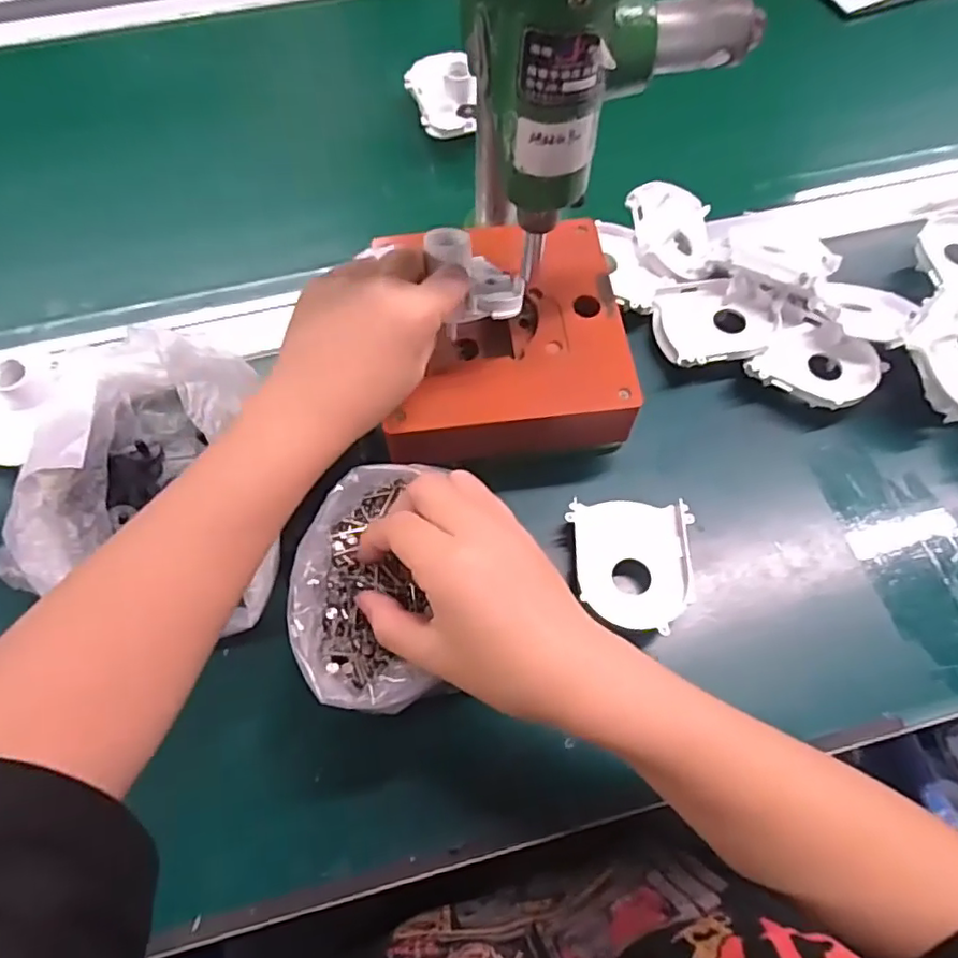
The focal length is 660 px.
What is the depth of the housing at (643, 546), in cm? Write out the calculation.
Endpoints: (629, 501), (629, 631)
Actual size ≈ 7.9 cm
Size in the image = 631 − 501 = 130 px
Distance = focal length × actual size ÷ size in the image = 660 × 7.9 ÷ 130 = 40.1 cm
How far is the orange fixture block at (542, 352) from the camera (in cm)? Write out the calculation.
Endpoints: (382, 427), (634, 425)
Actual size ≈ 16.3 cm
Size in the image = √((634 − 382)² + (427 − 425)²) = 252 px
Distance = focal length × actual size ÷ size in the image = 660 × 16.3 ÷ 252 = 42.7 cm
